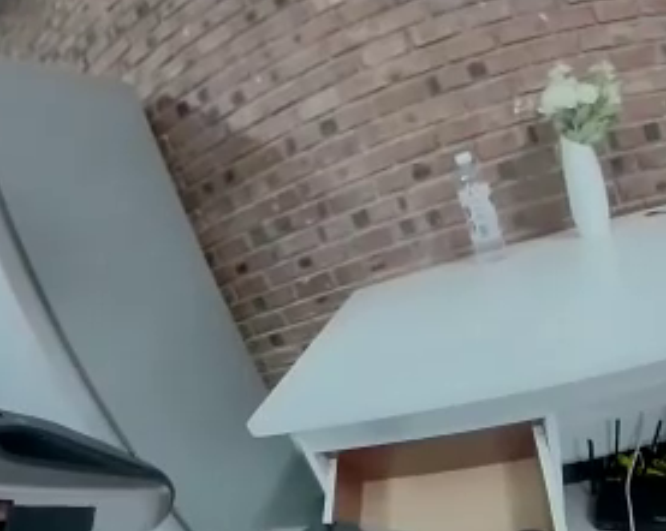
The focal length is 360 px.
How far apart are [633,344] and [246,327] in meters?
0.95

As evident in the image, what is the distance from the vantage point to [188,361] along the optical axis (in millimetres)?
753

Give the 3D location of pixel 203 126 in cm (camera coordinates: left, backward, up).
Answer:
(34.1, -94.9, 38.0)

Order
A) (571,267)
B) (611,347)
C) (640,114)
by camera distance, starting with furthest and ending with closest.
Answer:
1. (640,114)
2. (571,267)
3. (611,347)

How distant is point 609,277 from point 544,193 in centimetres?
40.2

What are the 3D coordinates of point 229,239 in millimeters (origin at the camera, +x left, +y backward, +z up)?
(284, -999, 77)

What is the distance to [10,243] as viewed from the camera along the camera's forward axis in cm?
46.1

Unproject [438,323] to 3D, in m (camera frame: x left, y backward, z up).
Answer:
(-0.153, -0.509, -0.080)

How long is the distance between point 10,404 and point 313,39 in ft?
3.27

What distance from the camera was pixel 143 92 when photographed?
38.20 inches

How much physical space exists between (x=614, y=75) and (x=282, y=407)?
0.78 metres

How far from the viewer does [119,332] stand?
23.81 inches

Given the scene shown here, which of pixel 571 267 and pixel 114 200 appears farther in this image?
pixel 114 200

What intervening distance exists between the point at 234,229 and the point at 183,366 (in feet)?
1.34

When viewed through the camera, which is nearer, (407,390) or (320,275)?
(407,390)

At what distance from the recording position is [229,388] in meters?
0.85

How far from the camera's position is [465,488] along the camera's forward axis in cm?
43.5

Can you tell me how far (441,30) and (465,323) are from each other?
680 mm

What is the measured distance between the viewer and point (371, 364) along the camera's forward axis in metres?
0.45

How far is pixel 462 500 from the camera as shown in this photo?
1.390ft

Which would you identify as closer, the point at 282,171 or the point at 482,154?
the point at 482,154

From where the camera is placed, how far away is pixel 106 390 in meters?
0.53

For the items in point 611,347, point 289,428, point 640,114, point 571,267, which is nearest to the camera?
point 611,347
